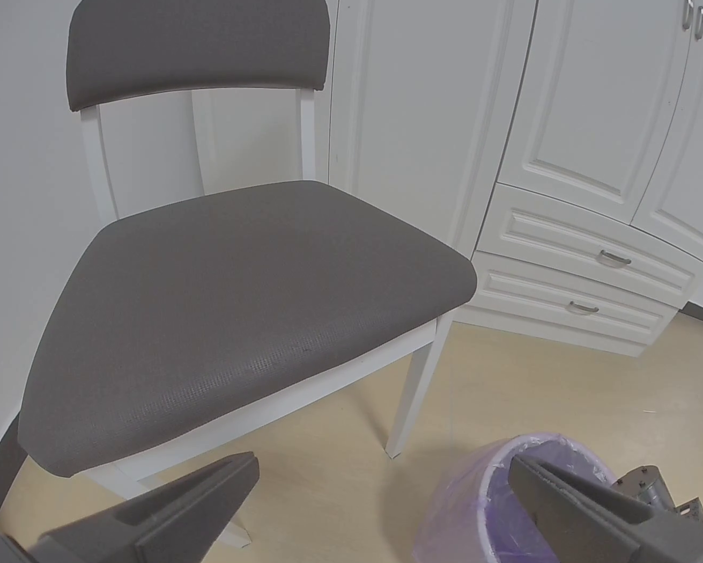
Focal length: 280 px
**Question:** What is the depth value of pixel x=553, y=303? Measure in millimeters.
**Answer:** 706mm

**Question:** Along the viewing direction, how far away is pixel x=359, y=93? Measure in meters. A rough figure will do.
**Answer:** 0.57m

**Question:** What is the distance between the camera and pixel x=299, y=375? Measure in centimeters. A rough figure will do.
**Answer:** 16cm

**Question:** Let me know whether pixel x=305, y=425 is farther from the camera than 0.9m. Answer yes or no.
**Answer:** no

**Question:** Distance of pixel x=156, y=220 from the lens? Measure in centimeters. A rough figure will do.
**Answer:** 32cm

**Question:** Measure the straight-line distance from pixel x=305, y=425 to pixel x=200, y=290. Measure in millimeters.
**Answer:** 457mm

